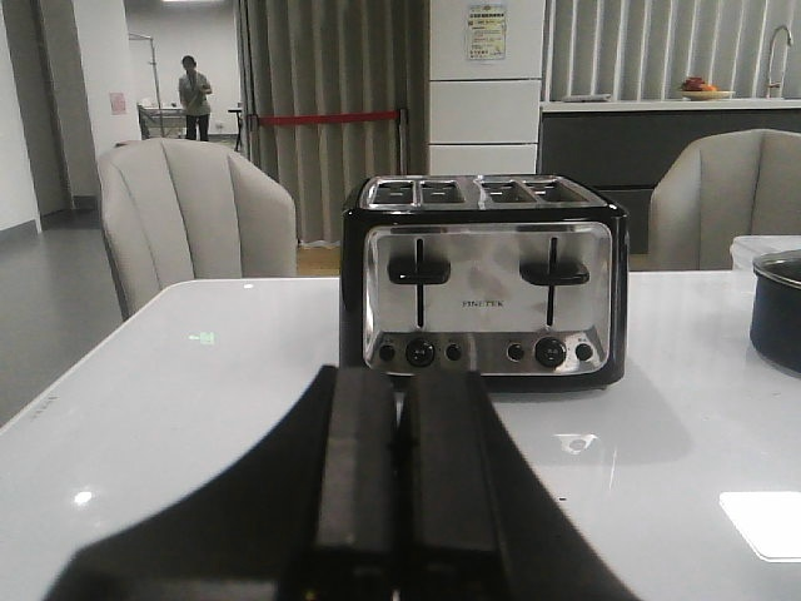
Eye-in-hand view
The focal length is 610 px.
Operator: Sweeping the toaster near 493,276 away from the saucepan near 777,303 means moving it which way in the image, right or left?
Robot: left
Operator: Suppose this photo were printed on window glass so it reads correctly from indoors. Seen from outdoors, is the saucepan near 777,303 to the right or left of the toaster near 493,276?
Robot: left
